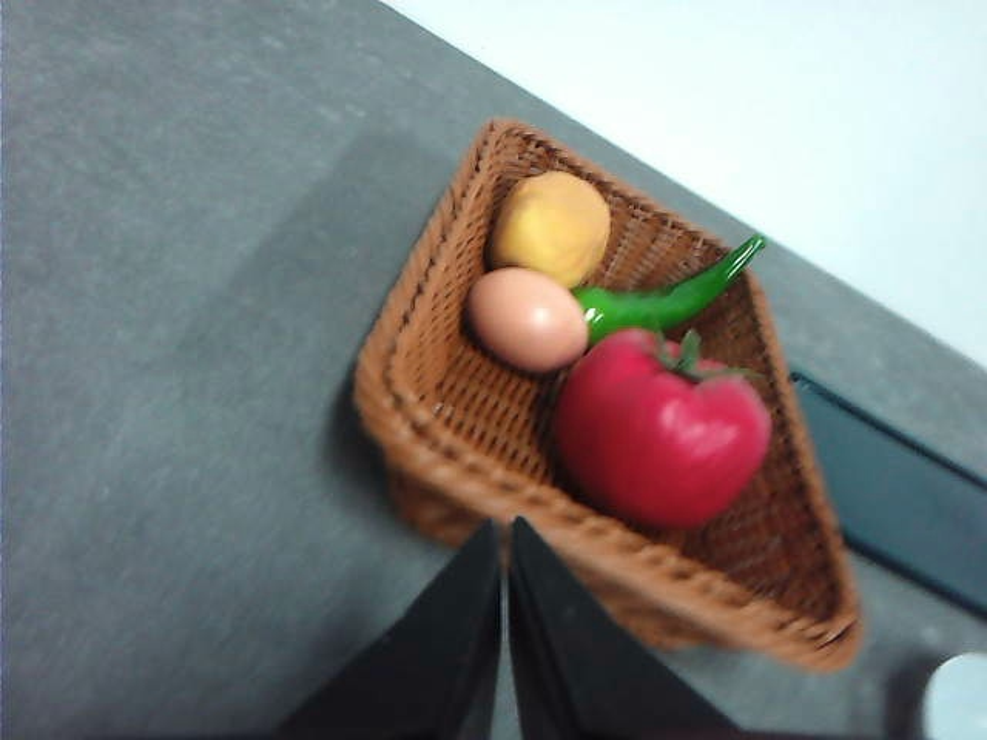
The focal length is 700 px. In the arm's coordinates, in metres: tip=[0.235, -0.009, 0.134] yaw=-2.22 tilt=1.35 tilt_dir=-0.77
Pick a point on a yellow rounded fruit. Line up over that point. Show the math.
Yellow rounded fruit: at (551, 230)
Where the gripper would land: below the image
Gap right in the image ≈ 0.041 m
Gap up in the image ≈ 0.241 m
Image right, in the arm's axes = (cos(yaw), sin(yaw)) = (cos(-2.22), sin(-2.22)) = (-0.605, -0.797)
Image up, in the arm's axes = (-sin(yaw), cos(yaw)) = (0.797, -0.605)
Move = gap right × image right + gap up × image up = 0.041 × (-0.605, -0.797) + 0.241 × (0.797, -0.605) = (0.167, -0.178) m
Goal = tip + move = (0.235, -0.009) + (0.167, -0.178) = (0.402, -0.187) m
Distance to move = √(0.167² + (-0.178)²) = 0.244 m
Lined up already (within 0.02 m)? 0.244 ≥ 0.02, so no
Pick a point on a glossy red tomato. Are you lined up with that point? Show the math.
Glossy red tomato: at (662, 427)
Where the gripper would land: below the image
Gap right in the image ≈ 0.080 m
Gap up in the image ≈ 0.112 m
Image right, in the arm's axes = (cos(yaw), sin(yaw)) = (cos(-2.22), sin(-2.22)) = (-0.605, -0.797)
Image up, in the arm's axes = (-sin(yaw), cos(yaw)) = (0.797, -0.605)
Move = gap right × image right + gap up × image up = 0.080 × (-0.605, -0.797) + 0.112 × (0.797, -0.605) = (0.041, -0.132) m
Goal = tip + move = (0.235, -0.009) + (0.041, -0.132) = (0.276, -0.141) m
Distance to move = √(0.041² + (-0.132)²) = 0.138 m
Lined up (within 0.02 m)? 0.138 ≥ 0.02, so no
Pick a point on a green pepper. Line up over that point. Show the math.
Green pepper: at (668, 299)
Where the gripper would land: below the image
Gap right in the image ≈ 0.128 m
Gap up in the image ≈ 0.269 m
Image right, in the arm's axes = (cos(yaw), sin(yaw)) = (cos(-2.22), sin(-2.22)) = (-0.605, -0.797)
Image up, in the arm's axes = (-sin(yaw), cos(yaw)) = (0.797, -0.605)
Move = gap right × image right + gap up × image up = 0.128 × (-0.605, -0.797) + 0.269 × (0.797, -0.605) = (0.137, -0.265) m
Goal = tip + move = (0.235, -0.009) + (0.137, -0.265) = (0.372, -0.274) m
Distance to move = √(0.137² + (-0.265)²) = 0.298 m
Lined up already (within 0.02 m)? 0.298 ≥ 0.02, so no
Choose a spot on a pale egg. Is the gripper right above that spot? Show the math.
Pale egg: at (525, 319)
Where the gripper would land: below the image
Gap right in the image ≈ 0.036 m
Gap up in the image ≈ 0.184 m
Image right, in the arm's axes = (cos(yaw), sin(yaw)) = (cos(-2.22), sin(-2.22)) = (-0.605, -0.797)
Image up, in the arm's axes = (-sin(yaw), cos(yaw)) = (0.797, -0.605)
Move = gap right × image right + gap up × image up = 0.036 × (-0.605, -0.797) + 0.184 × (0.797, -0.605) = (0.125, -0.140) m
Goal = tip + move = (0.235, -0.009) + (0.125, -0.140) = (0.360, -0.149) m
Distance to move = √(0.125² + (-0.140)²) = 0.188 m
Lined up (within 0.02 m)? 0.188 ≥ 0.02, so no
